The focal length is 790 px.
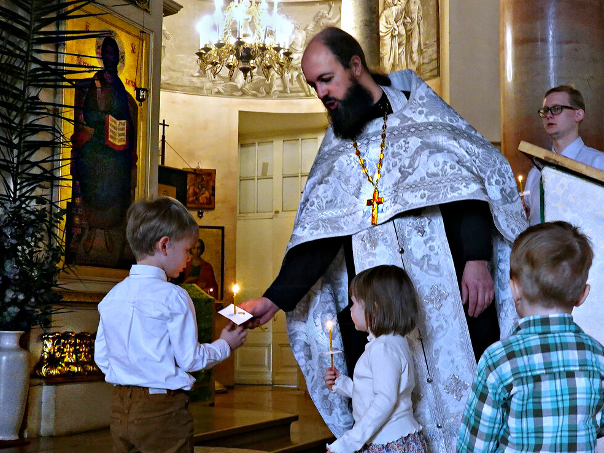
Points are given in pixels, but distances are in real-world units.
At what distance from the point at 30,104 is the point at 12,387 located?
2.01 metres

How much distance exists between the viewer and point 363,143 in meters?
3.26

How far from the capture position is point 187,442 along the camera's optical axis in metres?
2.69

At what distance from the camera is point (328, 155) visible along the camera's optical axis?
3.35m

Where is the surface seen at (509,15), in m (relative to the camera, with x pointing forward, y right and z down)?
(6.45, 1.70, -1.73)

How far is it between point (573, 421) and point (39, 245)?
4.89 meters

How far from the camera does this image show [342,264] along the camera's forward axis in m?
3.35

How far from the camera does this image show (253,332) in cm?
1410

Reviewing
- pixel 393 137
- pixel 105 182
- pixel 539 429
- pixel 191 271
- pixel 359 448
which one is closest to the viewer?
pixel 539 429

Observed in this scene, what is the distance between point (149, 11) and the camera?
7328mm

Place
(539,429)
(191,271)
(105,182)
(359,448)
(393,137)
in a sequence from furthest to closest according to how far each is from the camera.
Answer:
(191,271) > (105,182) > (393,137) > (359,448) > (539,429)

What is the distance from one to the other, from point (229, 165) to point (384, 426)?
1110cm

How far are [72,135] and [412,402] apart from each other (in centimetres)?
429

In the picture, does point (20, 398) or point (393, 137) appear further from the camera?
point (20, 398)

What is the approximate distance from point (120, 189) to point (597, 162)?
4.21m

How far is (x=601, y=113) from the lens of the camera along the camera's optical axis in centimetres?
600

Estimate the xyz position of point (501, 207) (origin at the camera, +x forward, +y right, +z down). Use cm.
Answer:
(297, 75, -7)

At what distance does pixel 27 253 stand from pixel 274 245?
908 centimetres

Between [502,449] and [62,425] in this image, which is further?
[62,425]

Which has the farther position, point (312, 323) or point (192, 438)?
point (312, 323)

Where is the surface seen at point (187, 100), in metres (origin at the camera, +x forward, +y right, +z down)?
(13.38, -1.94, -2.14)

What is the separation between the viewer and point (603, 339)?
287cm

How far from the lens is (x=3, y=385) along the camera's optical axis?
541cm
